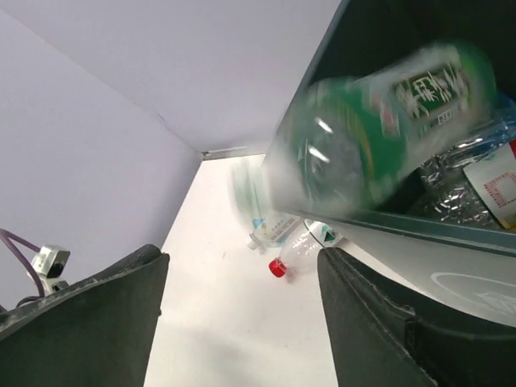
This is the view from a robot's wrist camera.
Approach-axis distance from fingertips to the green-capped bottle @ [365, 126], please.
92 mm

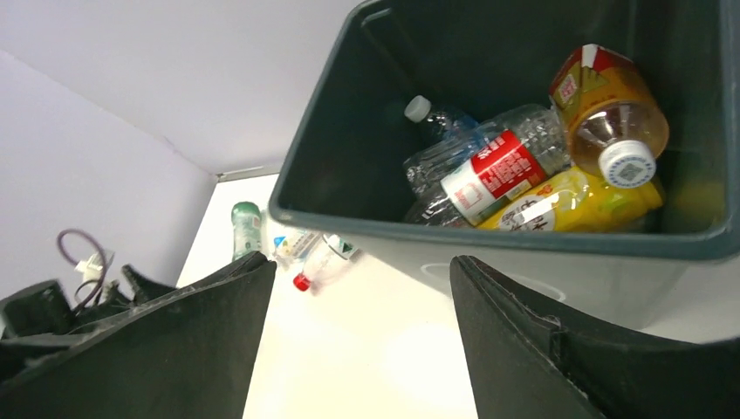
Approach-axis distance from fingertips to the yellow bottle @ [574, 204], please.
127 mm

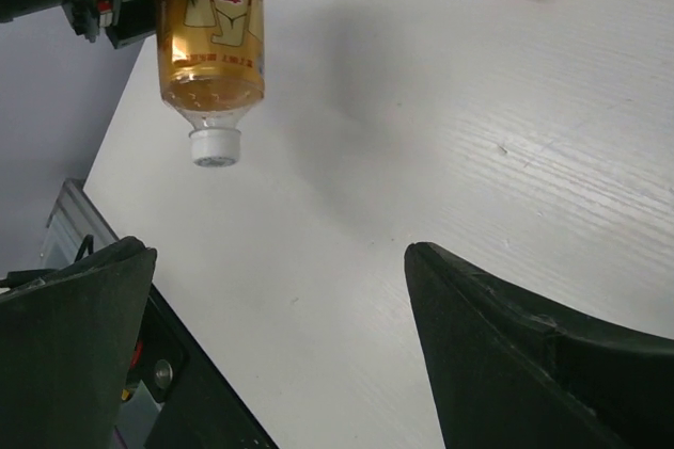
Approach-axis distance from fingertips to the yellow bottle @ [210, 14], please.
163 mm

